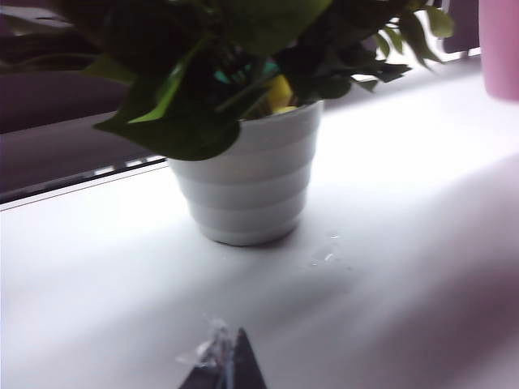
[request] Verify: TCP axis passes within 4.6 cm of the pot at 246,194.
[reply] No
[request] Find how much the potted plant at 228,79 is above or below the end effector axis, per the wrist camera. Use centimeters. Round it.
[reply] 3 cm up
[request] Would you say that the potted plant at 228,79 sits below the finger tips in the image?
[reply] No
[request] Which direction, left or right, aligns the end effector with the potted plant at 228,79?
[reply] Left
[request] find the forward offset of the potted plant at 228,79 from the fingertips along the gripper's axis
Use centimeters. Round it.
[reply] Around 16 cm
